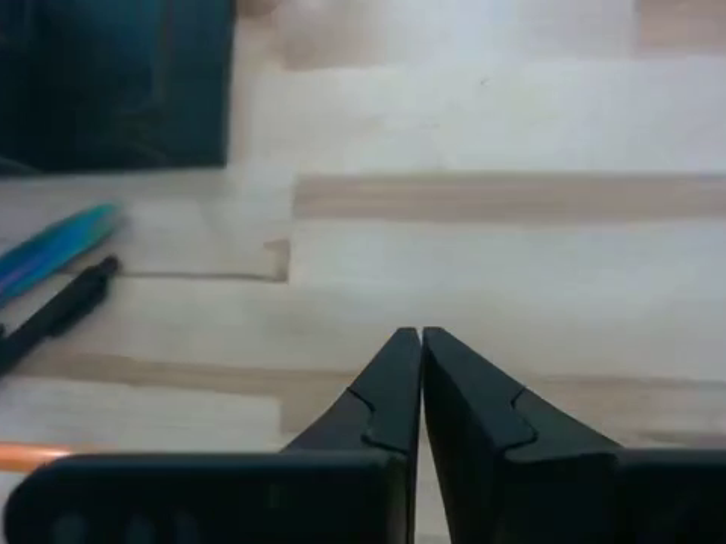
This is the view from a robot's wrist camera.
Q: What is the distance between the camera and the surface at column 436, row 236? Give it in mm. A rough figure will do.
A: Approx. 185 millimeters.
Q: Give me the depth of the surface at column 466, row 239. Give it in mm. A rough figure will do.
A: Approx. 182 millimeters.
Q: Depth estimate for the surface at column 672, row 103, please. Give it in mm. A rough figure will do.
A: Approx. 173 millimeters.
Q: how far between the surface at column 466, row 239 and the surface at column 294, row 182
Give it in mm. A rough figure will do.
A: Approx. 72 millimeters.
